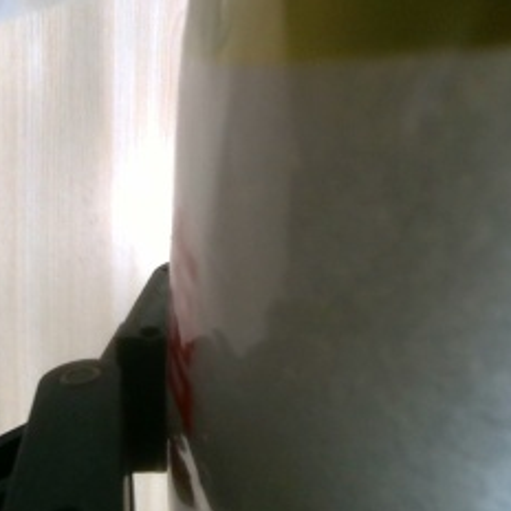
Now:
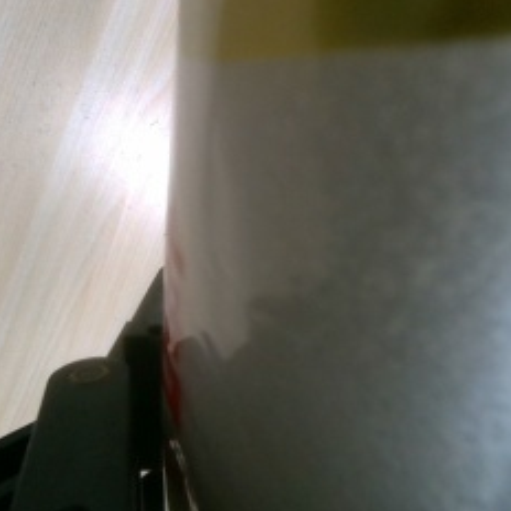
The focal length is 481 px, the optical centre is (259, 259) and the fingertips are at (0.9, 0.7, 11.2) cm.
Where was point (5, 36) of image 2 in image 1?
[35, 152]
